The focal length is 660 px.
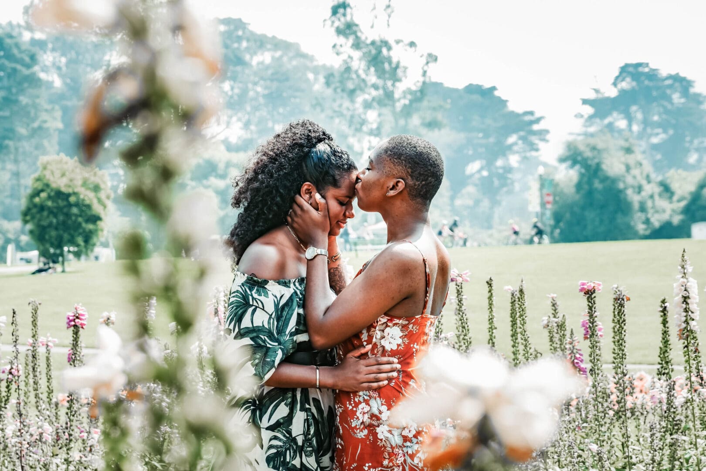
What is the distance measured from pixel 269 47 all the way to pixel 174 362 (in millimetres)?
78541

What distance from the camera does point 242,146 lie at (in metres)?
68.4

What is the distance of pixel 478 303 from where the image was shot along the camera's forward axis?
1881 centimetres

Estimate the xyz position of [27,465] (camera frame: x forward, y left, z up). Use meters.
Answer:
(4.70, 2.33, -1.64)

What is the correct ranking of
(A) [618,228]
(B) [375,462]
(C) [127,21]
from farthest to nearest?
(A) [618,228], (B) [375,462], (C) [127,21]

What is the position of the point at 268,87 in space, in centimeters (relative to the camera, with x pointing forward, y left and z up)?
(7338, 942, 1648)

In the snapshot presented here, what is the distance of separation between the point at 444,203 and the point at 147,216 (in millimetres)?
69068

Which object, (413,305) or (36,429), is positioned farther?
(36,429)

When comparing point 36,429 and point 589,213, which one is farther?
point 589,213

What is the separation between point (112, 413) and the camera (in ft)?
2.02

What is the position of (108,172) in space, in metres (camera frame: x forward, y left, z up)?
(0.85, 0.32, 0.08)

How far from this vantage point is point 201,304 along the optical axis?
0.52 m

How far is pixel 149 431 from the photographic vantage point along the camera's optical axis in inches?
22.0

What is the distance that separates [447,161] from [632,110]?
2242 centimetres

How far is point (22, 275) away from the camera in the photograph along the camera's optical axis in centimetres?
3105

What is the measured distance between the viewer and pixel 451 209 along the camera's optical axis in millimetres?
70875

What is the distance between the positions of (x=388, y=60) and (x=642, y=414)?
53.6 metres

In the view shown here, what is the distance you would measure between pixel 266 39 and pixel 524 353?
74298 mm

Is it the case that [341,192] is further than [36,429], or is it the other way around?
[36,429]

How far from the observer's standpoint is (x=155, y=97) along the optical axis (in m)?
0.50

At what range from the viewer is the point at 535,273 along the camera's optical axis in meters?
24.1

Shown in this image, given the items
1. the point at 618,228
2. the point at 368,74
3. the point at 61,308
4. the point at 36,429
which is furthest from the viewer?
the point at 368,74

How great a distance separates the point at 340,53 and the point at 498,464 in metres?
59.0
